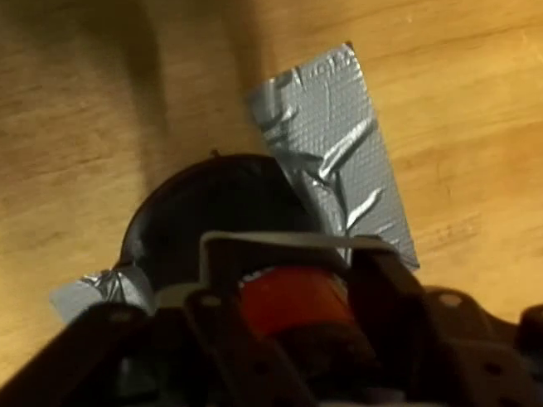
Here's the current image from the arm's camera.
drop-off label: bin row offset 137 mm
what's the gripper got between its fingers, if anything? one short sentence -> There looks to be a red-orange item with a dark lower part between the fingers.
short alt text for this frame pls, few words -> Robot gripper over a taped-down black dish on wood
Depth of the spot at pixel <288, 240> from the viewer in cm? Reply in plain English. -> Maybe 22.4 cm.
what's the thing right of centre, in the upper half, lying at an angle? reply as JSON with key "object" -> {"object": "strip of silver duct tape"}
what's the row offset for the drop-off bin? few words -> 137 mm
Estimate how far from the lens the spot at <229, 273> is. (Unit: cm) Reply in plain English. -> The camera is 14.4 cm from the spot at <229, 273>.
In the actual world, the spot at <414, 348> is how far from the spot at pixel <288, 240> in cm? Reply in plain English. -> Best guess: 9.3 cm.
